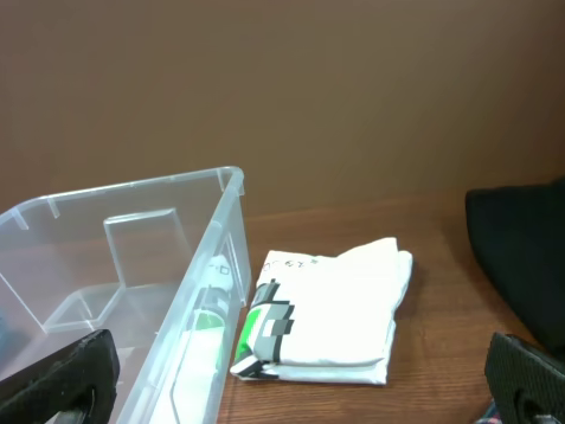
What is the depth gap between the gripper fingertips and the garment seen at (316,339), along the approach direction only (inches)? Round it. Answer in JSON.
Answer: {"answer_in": 7}
